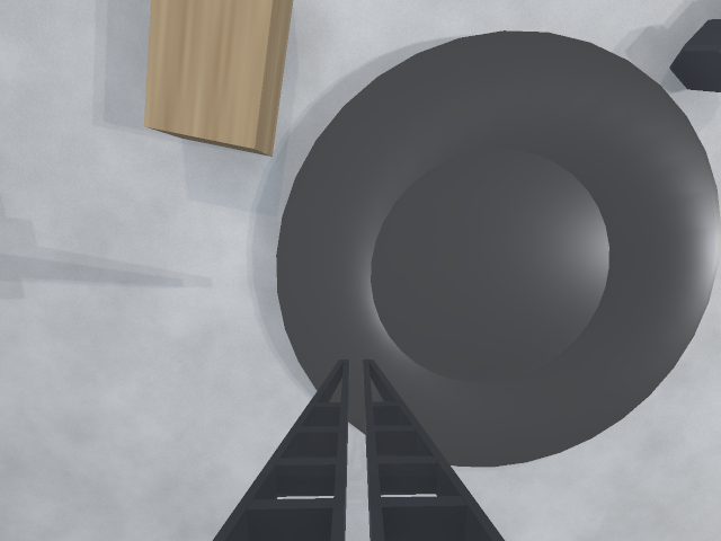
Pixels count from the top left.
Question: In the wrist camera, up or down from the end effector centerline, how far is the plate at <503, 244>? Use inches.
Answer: Up: 1.2 in.

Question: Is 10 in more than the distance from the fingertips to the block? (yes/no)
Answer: Yes.

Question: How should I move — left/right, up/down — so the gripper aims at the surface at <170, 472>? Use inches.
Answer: Left: 4.4 in; down: 4.2 in.

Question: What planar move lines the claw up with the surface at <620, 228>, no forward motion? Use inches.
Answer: Right: 5.2 in; up: 1.5 in.

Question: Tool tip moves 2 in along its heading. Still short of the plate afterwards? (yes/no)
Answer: Yes.

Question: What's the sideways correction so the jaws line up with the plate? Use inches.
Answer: Right: 2.9 in.

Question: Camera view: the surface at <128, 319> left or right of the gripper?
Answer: Left.

